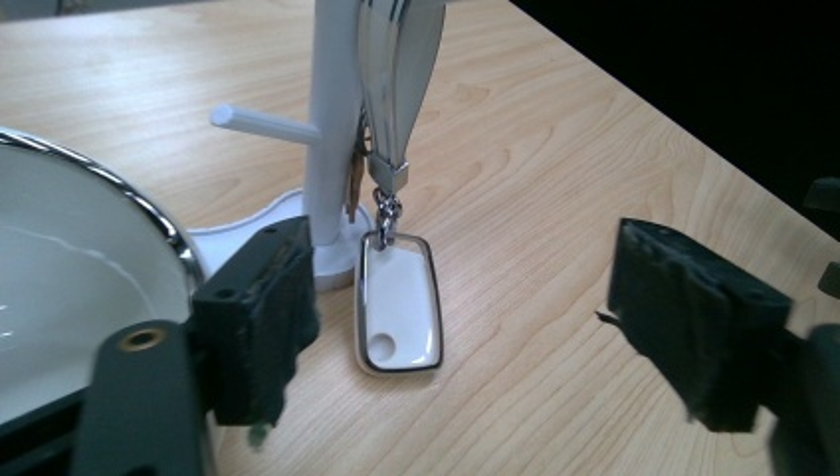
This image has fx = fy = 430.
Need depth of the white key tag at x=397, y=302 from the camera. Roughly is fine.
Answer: 20 centimeters from the camera.
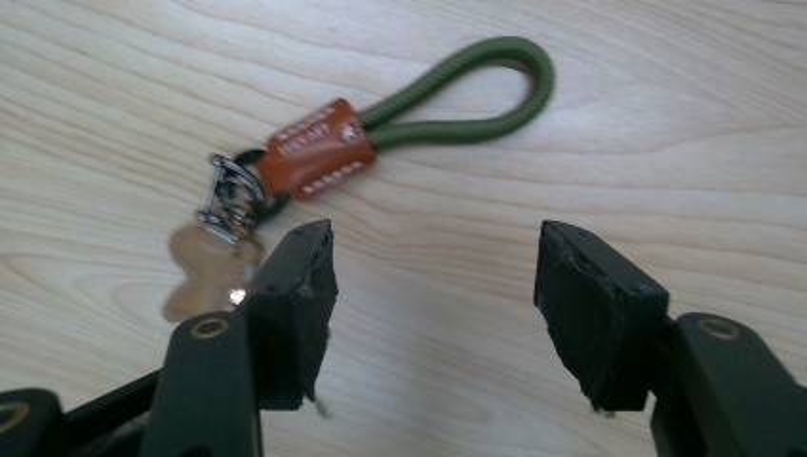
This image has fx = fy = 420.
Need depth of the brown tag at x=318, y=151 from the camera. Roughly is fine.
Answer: 14 centimeters from the camera.
